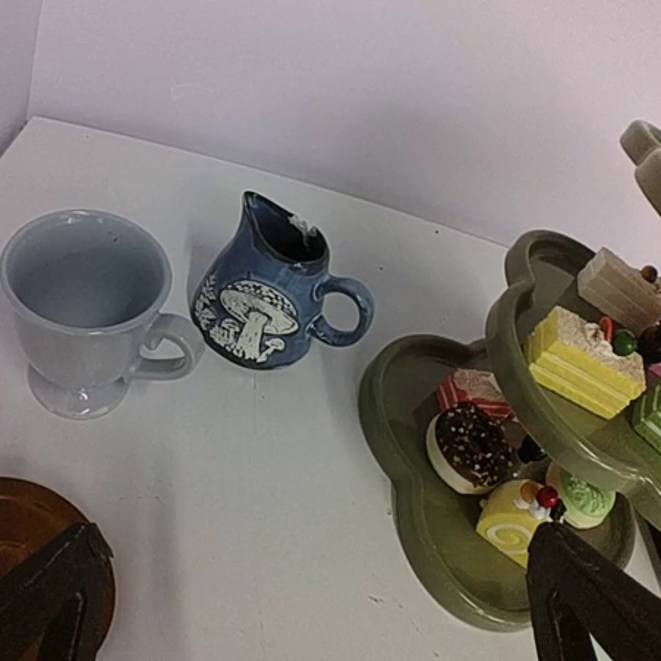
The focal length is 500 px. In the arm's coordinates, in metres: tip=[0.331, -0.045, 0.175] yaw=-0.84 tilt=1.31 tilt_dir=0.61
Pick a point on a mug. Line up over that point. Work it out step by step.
Mug: at (85, 276)
Spot straight below the gripper: (181, 648)
Offset right in the image ~ -0.096 m
Offset up in the image ~ 0.170 m
Image right, in the arm's axes = (cos(yaw), sin(yaw)) = (cos(-0.84), sin(-0.84)) = (0.667, -0.745)
Image up, in the arm's axes = (-sin(yaw), cos(yaw)) = (0.745, 0.667)
Move = offset right * image right + offset up * image up = -0.096 * (0.667, -0.745) + 0.170 * (0.745, 0.667) = (0.063, 0.185) m
Target = tip + move = (0.331, -0.045) + (0.063, 0.185) = (0.394, 0.140) m
Length of the move = sqrt(0.063**2 + 0.185**2) = 0.195 m
Lined up before moving (within 0.02 m)? 0.195 >= 0.02, so no
